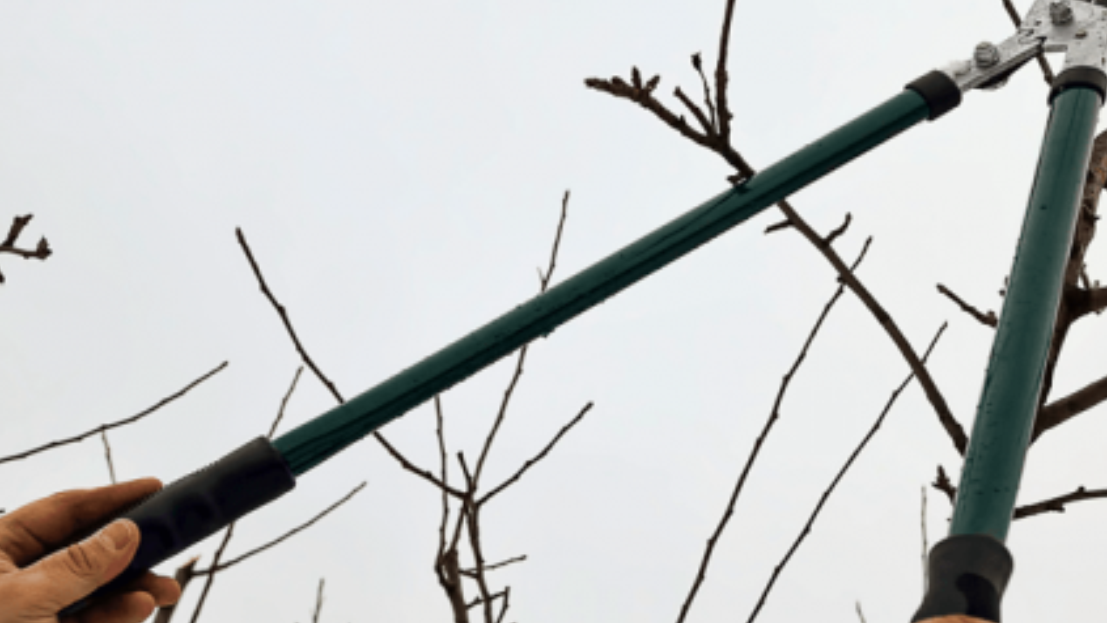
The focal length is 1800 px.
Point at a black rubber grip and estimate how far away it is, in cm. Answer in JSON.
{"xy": [194, 511], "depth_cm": 79.3}
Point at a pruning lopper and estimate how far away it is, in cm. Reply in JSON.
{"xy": [1006, 370], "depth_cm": 74.4}
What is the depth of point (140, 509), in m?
0.802
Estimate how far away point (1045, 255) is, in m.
0.795
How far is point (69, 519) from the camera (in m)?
0.829
